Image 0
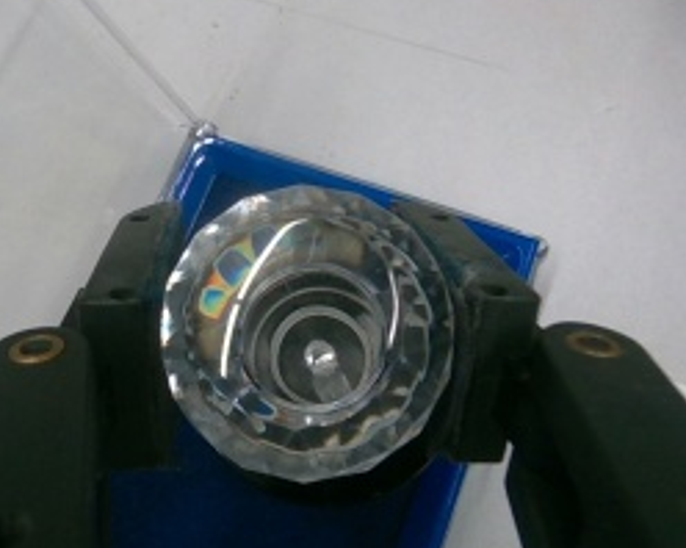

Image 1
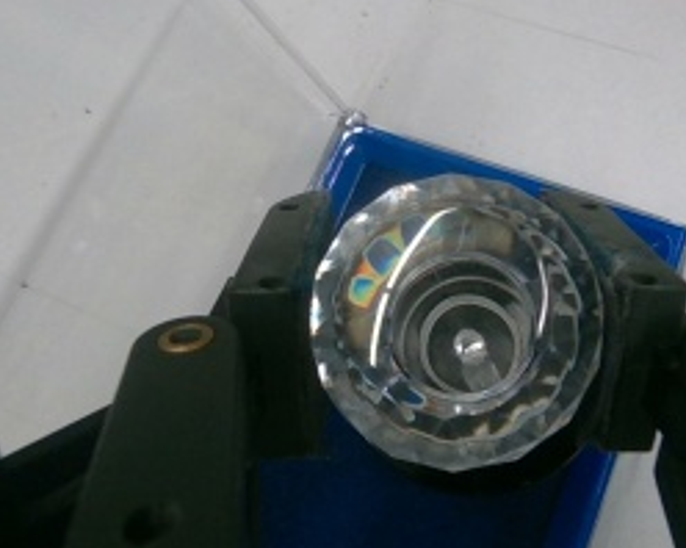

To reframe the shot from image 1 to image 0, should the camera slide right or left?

right

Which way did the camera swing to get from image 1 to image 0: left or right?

right

